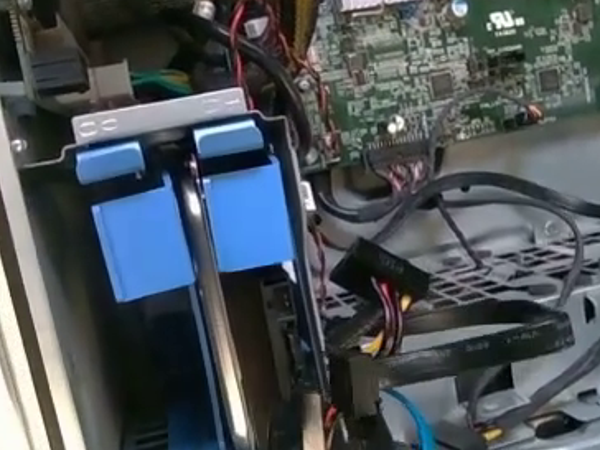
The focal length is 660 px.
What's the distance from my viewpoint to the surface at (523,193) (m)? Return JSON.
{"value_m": 0.349}
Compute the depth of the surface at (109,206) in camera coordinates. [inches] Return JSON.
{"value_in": 6.4}
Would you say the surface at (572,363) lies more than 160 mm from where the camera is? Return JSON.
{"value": true}
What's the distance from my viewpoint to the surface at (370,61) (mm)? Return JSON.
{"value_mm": 316}
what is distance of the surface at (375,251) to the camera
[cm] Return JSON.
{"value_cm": 17.6}
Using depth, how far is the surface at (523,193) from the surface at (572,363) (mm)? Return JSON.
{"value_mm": 114}
